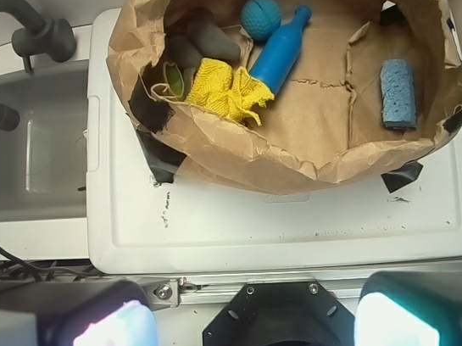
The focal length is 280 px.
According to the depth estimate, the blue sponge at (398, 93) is 26 centimetres from the camera.
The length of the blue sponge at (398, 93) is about 7 centimetres.
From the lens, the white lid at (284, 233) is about 28 centimetres away.
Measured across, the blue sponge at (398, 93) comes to 3 centimetres.
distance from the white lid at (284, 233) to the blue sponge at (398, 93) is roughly 17 centimetres
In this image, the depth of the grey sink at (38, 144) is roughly 38 centimetres.
